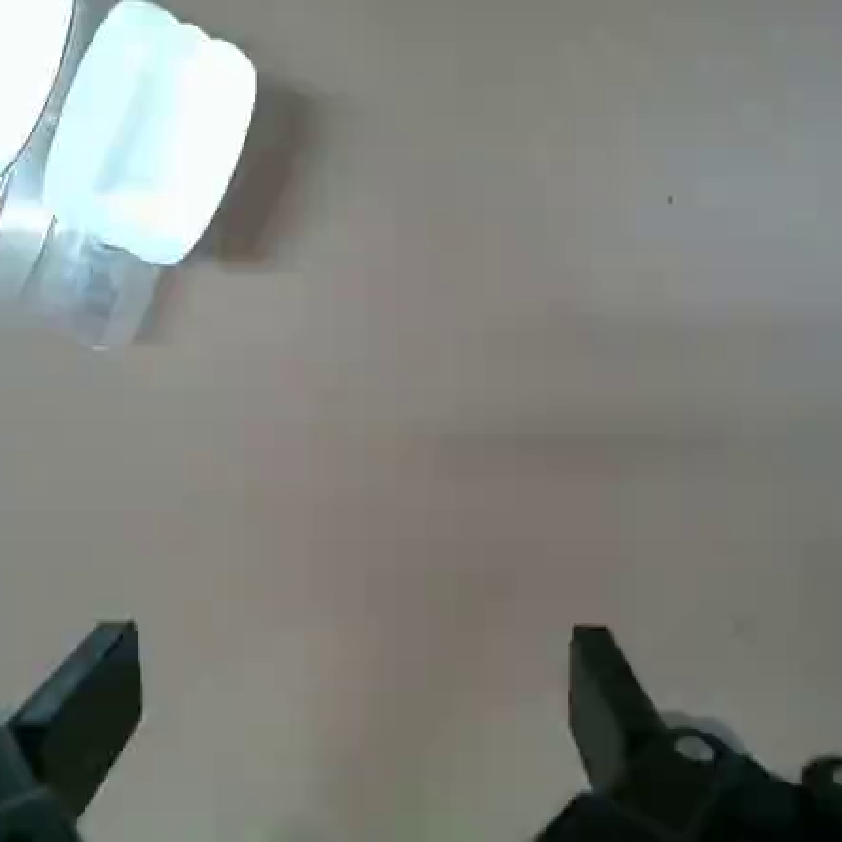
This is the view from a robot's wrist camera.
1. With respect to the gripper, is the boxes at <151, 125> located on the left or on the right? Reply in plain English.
The lateral correction needed for the boxes at <151, 125> is to the left.
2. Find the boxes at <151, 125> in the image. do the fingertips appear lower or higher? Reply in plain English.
In the image, the fingertips appear lower than the boxes at <151, 125>.
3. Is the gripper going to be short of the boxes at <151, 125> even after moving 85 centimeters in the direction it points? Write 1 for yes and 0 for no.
0
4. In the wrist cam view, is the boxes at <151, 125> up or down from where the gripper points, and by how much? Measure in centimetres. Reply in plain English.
The tool-frame vertical offset from the gripper line to the boxes at <151, 125> comes out to 18.8 centimeters up.
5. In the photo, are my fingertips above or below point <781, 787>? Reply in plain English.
The fingertips appear above point <781, 787> in the photo.
